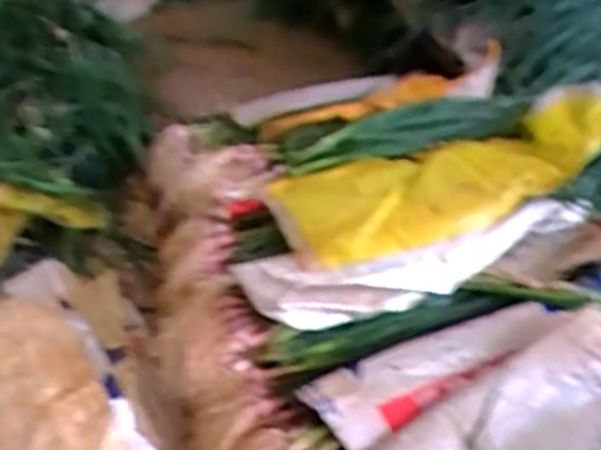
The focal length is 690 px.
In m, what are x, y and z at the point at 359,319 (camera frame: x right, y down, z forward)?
(0.070, 0.112, 0.825)

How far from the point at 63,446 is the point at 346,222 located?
0.424m

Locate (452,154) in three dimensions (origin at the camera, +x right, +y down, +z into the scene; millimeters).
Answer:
(206, -96, 936)

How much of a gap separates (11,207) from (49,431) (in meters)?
0.620

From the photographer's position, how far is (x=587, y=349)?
2.204ft

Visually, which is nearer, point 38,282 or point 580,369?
point 580,369

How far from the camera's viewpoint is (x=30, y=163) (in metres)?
1.399

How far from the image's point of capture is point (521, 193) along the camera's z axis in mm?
931

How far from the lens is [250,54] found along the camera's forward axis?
88.28 inches

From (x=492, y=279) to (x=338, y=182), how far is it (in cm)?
27.2

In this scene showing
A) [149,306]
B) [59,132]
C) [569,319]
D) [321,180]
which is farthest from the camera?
[59,132]

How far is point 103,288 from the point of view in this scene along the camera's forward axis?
3.844 ft

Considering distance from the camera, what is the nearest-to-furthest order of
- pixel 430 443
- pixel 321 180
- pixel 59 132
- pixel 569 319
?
pixel 430 443, pixel 569 319, pixel 321 180, pixel 59 132

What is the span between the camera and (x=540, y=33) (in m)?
1.274

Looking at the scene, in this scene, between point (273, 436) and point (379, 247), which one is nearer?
point (273, 436)

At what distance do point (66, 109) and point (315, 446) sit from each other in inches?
45.07

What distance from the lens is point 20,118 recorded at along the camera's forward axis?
1.483 metres

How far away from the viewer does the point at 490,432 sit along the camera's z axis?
2.103 feet

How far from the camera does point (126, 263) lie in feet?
4.151

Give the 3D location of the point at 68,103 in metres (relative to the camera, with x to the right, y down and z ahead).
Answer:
(-0.516, -0.270, 1.568)

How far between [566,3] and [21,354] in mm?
1091

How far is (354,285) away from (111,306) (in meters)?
0.515

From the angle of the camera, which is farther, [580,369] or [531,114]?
[531,114]
